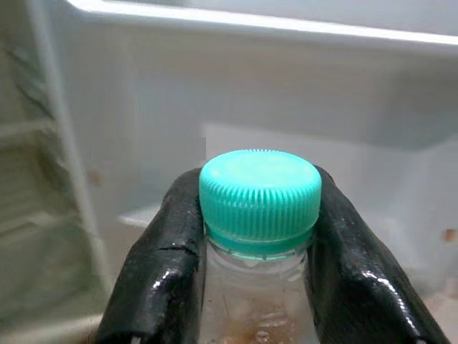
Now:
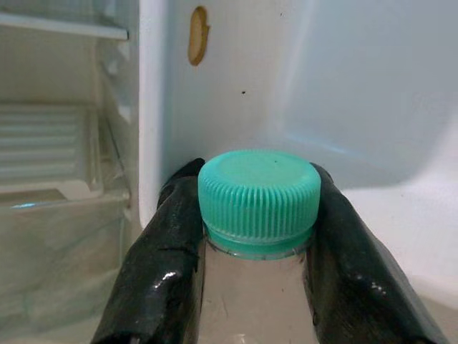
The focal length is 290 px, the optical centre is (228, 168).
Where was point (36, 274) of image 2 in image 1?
[30, 279]
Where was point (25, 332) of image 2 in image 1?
[30, 317]
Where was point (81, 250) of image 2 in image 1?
[57, 257]
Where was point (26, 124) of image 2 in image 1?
out of view
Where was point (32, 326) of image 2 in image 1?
[33, 313]
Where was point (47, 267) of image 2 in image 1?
[37, 273]
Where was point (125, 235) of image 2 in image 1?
[84, 241]
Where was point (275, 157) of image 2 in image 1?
moved
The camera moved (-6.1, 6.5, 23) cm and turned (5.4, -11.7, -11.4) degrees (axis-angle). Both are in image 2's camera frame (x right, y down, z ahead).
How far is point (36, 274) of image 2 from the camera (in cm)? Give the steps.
Match in image 1: (30, 279)
Lens distortion: small
Without the rotation = (30, 279) rotated by (-5.4, 11.7, 11.4) degrees = (84, 264)
Parallax in x = 84 - 36 = 48 px
Pixels from centre = 84 - 228 = -144 px
Depth = (focal length * move right - pixels from centre * move ahead) / parallax = (290 * (-6.1) - (-144) * 23) / 48 = (-1769 - (-3312)) / 48 = 1543 / 48 = 32.1 cm
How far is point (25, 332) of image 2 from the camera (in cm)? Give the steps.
Match in image 1: (30, 317)
Lens distortion: small
Without the rotation = (30, 317) rotated by (-5.4, 11.7, 11.4) degrees = (75, 299)
Parallax in x = 75 - 25 = 50 px
Pixels from centre = 75 - 228 = -153 px
Depth = (focal length * move right - pixels from centre * move ahead) / parallax = (290 * (-6.1) - (-153) * 23) / 50 = (-1769 - (-3519)) / 50 = 1750 / 50 = 35.0 cm
